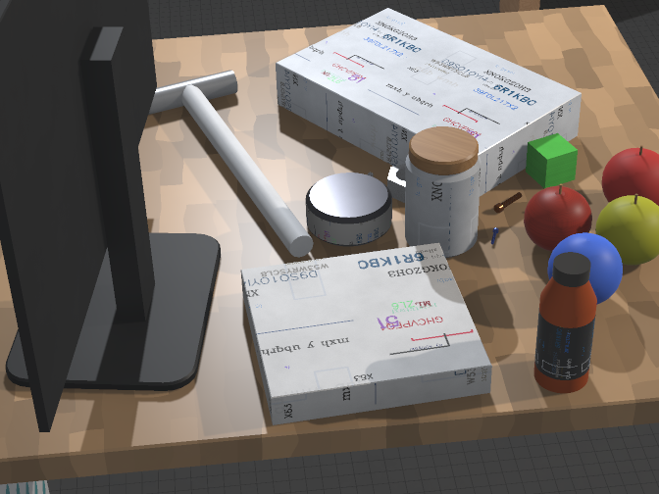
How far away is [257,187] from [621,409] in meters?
0.435

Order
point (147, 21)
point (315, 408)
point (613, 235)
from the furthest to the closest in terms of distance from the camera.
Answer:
point (147, 21), point (613, 235), point (315, 408)

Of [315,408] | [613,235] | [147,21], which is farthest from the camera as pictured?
[147,21]

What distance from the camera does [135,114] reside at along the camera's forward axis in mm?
1352

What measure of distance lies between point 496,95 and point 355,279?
0.321m

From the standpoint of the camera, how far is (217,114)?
154.0cm

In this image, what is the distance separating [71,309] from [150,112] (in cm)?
50.5

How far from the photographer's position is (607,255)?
126.2cm

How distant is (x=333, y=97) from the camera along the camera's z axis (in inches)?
59.60

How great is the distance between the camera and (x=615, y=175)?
4.530ft

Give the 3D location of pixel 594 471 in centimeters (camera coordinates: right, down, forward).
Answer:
(43.7, 37.1, 234.4)

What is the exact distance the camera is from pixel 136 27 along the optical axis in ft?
4.426

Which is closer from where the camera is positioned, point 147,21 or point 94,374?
point 94,374

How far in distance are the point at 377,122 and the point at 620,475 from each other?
108.4cm

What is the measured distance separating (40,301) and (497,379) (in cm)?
41.4

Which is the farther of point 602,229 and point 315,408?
point 602,229

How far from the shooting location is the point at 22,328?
39.12 inches

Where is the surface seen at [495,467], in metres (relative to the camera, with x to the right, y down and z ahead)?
(0.276, 0.366, 2.358)

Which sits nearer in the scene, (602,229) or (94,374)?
(94,374)

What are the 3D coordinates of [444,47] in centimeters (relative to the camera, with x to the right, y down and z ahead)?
(12.8, -22.2, 158.1)

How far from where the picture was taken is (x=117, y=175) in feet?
3.890

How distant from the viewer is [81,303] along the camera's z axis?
1.148 metres

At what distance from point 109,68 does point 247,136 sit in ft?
1.413
